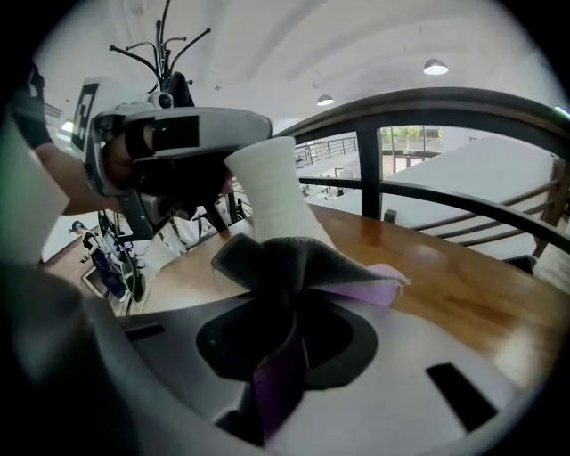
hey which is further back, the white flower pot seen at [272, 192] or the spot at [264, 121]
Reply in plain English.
Of the white flower pot seen at [272, 192] and the spot at [264, 121], the camera is farther from the white flower pot seen at [272, 192].

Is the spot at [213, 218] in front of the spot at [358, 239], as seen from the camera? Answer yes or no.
No

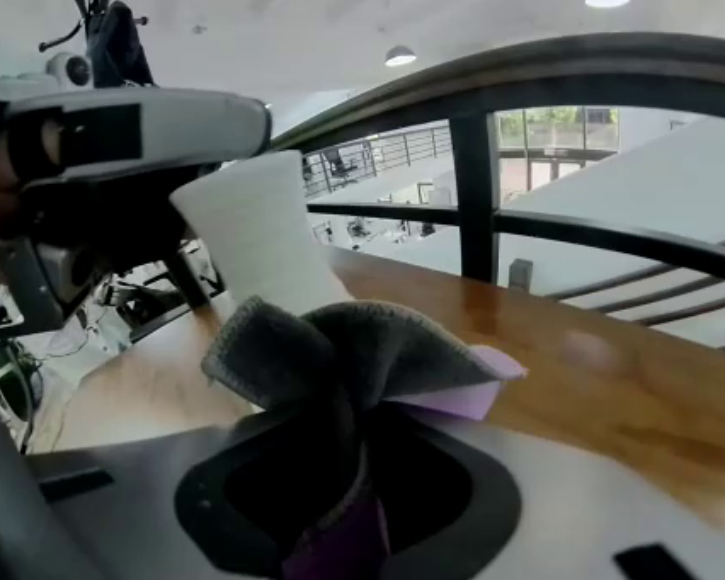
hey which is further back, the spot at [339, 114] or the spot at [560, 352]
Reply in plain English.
Of the spot at [339, 114] and the spot at [560, 352], the camera is farther from the spot at [339, 114].

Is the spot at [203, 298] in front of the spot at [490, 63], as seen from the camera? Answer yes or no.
No

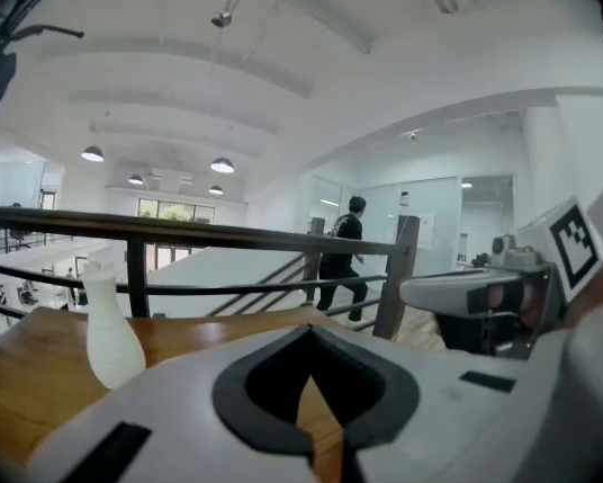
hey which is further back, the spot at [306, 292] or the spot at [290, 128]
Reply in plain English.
Of the spot at [306, 292] and the spot at [290, 128], the camera is farther from the spot at [290, 128].

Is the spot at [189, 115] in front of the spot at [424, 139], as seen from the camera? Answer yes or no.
No

